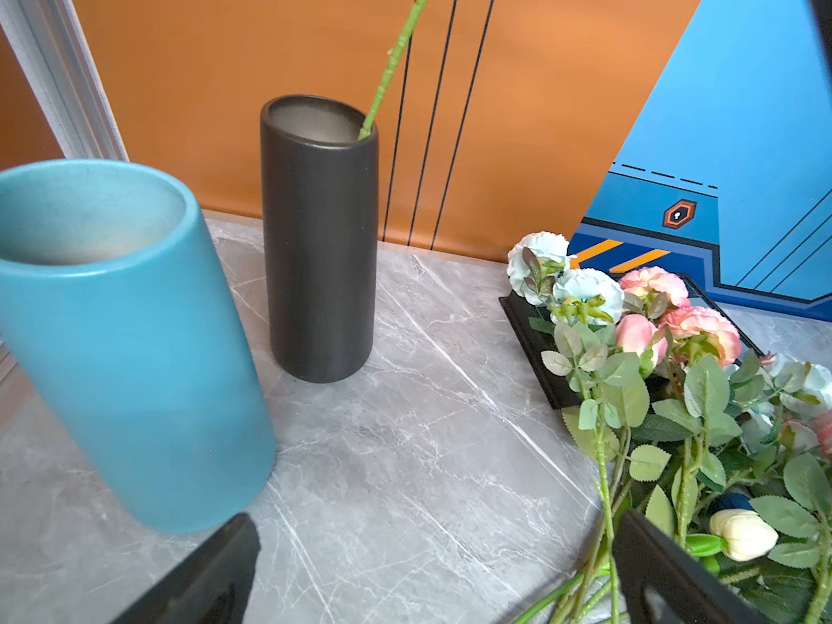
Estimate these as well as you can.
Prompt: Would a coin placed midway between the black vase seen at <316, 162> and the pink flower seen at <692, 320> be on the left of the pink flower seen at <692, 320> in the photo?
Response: yes

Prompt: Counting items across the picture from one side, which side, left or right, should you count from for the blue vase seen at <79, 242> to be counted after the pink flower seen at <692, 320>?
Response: right

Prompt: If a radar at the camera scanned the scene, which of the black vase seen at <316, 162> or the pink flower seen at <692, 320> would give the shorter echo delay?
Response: the black vase

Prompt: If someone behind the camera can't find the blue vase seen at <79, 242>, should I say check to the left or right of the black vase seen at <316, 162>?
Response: left

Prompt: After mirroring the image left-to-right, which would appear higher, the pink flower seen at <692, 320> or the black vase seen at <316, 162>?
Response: the black vase

